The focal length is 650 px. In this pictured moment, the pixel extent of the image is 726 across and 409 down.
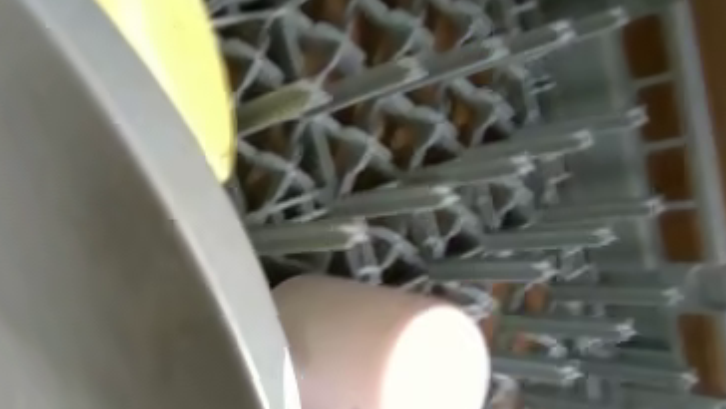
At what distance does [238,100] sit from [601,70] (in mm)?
249

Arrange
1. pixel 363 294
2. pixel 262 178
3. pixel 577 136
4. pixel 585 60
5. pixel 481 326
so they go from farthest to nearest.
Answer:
pixel 585 60 → pixel 481 326 → pixel 577 136 → pixel 262 178 → pixel 363 294

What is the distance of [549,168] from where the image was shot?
442 millimetres

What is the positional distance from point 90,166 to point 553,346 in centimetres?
39.0

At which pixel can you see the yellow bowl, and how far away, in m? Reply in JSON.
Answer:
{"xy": [162, 20], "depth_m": 0.217}

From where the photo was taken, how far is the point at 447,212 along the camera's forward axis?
38.0 centimetres

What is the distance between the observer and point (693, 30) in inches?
16.82

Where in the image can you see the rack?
(539, 160)

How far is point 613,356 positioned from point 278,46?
295 mm

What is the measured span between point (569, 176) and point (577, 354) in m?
0.119

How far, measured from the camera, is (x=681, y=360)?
1.414ft

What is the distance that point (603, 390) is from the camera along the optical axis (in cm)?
41.7

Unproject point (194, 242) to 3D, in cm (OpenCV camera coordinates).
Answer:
(-2.0, 0.5, 7.7)

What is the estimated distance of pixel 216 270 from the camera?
0.258 ft

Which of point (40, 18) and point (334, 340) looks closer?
point (40, 18)

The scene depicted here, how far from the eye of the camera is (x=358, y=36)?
1.169ft

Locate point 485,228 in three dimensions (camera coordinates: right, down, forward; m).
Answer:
(0.073, 0.015, 0.402)

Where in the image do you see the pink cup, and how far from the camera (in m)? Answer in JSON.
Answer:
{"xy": [385, 364], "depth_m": 0.232}

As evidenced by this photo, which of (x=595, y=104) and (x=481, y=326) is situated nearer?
(x=481, y=326)

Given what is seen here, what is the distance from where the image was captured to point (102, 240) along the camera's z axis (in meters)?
0.089
